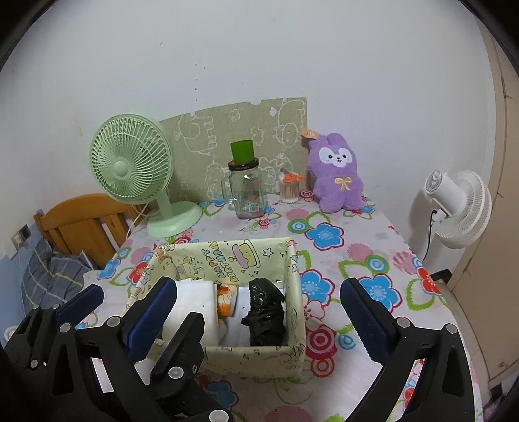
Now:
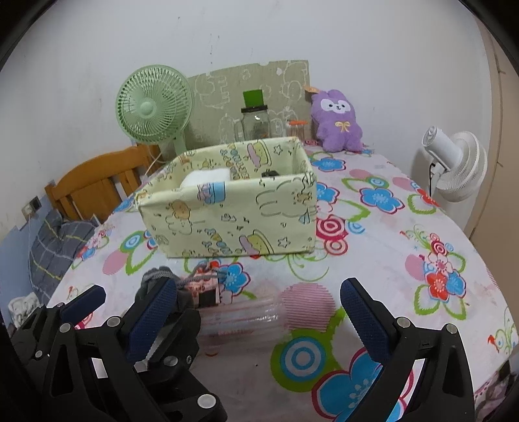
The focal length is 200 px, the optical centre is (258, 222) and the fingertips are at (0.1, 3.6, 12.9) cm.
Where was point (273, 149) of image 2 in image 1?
[263, 252]
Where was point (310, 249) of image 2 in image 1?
[295, 375]
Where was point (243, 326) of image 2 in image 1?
out of view
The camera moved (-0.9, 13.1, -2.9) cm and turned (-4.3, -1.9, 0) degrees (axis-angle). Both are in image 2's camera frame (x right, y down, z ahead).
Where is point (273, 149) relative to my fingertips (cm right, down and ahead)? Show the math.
In image 1: (263, 252)
Lens distortion: small
Corrected for the turn = (263, 252) rotated by (4.3, 1.9, 0) degrees = (270, 237)
Shift in y = 237 − 149 = 88 px
Pixels from centre = 237 − 222 = 15 px
Depth = (focal length × move down − pixels from centre × move ahead) ÷ shift = (200 × 13.1 − 15 × (-2.9)) ÷ 88 = (2620 − (-43.5)) ÷ 88 = 2663.5 ÷ 88 = 30.3 cm
Right of the camera ≈ 2.5 cm
Down from the camera ≈ -11.6 cm
Offset = (right, down, depth) − fingertips = (2.5, -11.6, 30.3) − (0.1, 3.6, 12.9) = (2.4, -15.2, 17.4) cm
Between the fingers? no
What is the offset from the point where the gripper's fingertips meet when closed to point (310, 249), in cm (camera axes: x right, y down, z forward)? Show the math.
In image 1: (295, 375)
Lens distortion: too large to triangulate
Depth ≈ 21.7 cm
Right of the camera ≈ 5.9 cm
Down from the camera ≈ 3.0 cm
Offset = (right, down, depth) − fingertips = (5.9, 3.0, 21.7) − (0.1, 3.6, 12.9) = (5.8, -0.6, 8.8) cm
Between the fingers? no
